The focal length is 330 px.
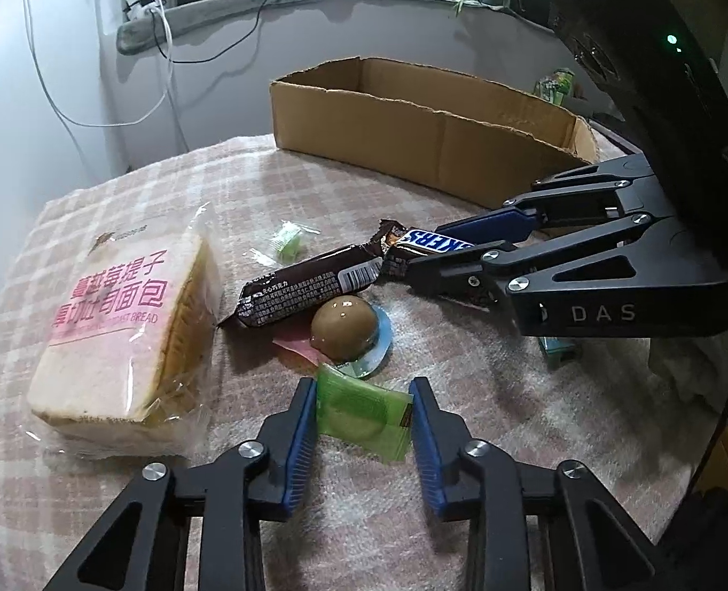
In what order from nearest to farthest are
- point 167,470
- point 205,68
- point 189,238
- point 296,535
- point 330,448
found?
point 167,470 < point 296,535 < point 330,448 < point 189,238 < point 205,68

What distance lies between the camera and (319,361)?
0.127 metres

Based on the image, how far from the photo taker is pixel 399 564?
8.2cm

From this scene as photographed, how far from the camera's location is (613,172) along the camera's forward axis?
117 millimetres

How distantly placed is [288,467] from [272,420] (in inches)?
0.87

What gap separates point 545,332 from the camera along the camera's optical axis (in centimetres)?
8.8

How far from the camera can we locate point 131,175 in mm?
248

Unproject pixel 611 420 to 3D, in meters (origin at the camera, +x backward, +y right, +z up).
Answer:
(-0.114, 0.117, -0.058)

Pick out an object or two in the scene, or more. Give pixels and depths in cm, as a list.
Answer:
- green candy packet (362,418): 11.1 cm

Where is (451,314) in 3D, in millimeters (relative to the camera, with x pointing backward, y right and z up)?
(-153, 42, -9)

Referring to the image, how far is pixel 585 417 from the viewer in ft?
0.383

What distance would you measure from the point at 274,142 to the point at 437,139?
0.528 feet

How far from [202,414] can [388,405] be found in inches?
2.92

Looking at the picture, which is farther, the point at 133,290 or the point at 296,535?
the point at 133,290

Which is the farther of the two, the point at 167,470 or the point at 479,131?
the point at 479,131

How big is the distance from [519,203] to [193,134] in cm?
69.7

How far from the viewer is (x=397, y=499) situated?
0.098m

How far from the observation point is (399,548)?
0.281ft
